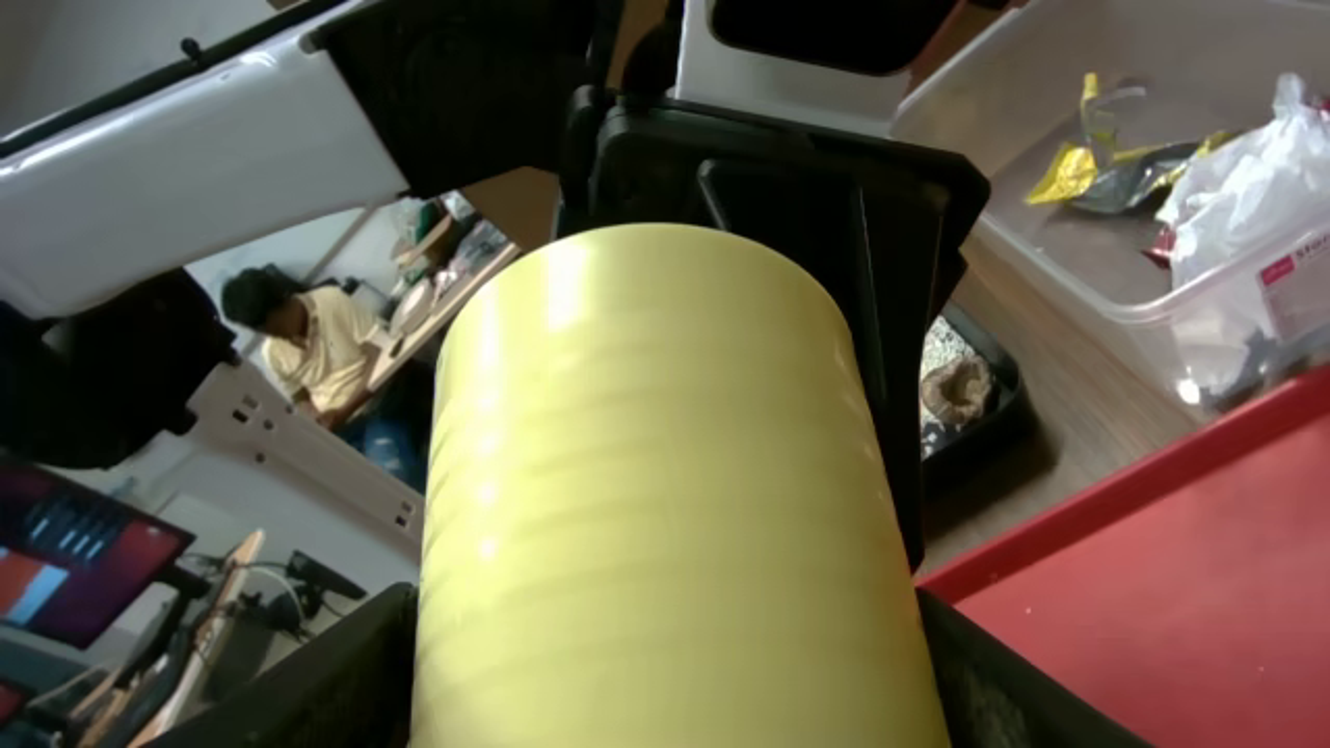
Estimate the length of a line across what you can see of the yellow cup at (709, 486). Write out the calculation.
Actual size: about 6.0 cm
Endpoints: (429, 486), (886, 486)
Size in the image = 886 - 429 = 457 px
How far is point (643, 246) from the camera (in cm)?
9.0
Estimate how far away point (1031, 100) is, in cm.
53.4
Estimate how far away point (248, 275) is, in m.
2.246
